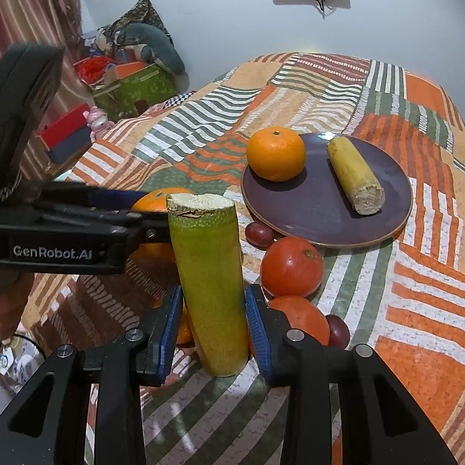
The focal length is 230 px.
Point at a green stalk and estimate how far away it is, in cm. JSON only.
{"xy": [207, 279], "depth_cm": 9.9}
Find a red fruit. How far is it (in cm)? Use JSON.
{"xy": [291, 266], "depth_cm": 14.5}
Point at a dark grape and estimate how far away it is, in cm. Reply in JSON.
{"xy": [338, 329], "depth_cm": 12.6}
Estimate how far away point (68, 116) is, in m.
0.80
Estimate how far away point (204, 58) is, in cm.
122.0
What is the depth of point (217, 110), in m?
0.42
